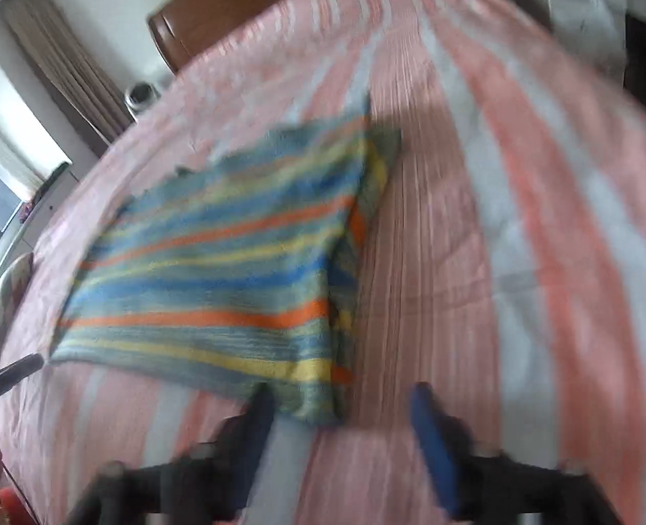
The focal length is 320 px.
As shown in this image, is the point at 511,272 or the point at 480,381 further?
the point at 511,272

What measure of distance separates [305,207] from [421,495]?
180 millimetres

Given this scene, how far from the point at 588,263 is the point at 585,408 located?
72mm

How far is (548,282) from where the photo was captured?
0.393 feet

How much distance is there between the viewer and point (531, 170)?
0.527ft

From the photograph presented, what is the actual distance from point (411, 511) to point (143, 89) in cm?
245.0

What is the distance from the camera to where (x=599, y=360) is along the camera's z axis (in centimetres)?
9.0

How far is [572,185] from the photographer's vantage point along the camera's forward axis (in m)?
0.143

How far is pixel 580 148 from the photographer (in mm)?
157

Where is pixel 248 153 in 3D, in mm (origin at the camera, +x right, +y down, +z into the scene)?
(-76, -113, 301)

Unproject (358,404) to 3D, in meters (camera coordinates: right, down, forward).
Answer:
(0.015, 0.060, 0.123)

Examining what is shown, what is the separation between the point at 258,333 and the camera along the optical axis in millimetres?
157

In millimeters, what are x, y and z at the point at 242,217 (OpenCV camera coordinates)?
(-62, -35, 233)

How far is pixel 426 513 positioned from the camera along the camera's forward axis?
0.275ft

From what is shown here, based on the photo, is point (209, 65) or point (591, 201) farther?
point (209, 65)

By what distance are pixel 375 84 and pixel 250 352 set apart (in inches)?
12.73

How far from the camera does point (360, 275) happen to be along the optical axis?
0.164 meters

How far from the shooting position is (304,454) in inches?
4.46

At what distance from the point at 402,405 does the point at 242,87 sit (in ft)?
2.224

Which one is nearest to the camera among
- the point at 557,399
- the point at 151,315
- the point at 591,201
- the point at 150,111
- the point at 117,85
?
the point at 557,399

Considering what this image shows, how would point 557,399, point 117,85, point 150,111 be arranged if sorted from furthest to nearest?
point 117,85, point 150,111, point 557,399

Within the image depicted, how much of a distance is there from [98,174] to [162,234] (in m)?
0.767

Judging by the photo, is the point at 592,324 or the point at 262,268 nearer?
the point at 592,324
